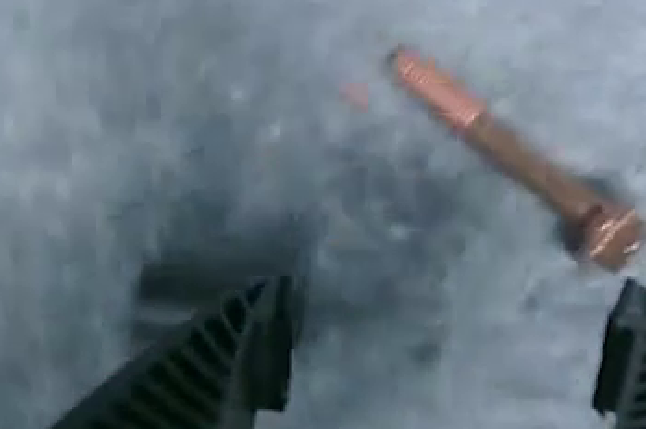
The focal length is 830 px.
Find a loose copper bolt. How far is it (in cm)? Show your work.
Position in the image: (515, 159)
Edge pixels: (426, 59), (630, 257)
Apparent span = sqrt((630 - 426)**2 + (257 - 59)**2) = 284 px
True span ~ 7.0 cm
Depth = focal length * true span / apparent span = 830 * 7.0 / 284 = 20.5 cm
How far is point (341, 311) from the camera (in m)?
0.185
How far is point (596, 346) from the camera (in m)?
0.181
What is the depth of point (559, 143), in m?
0.203
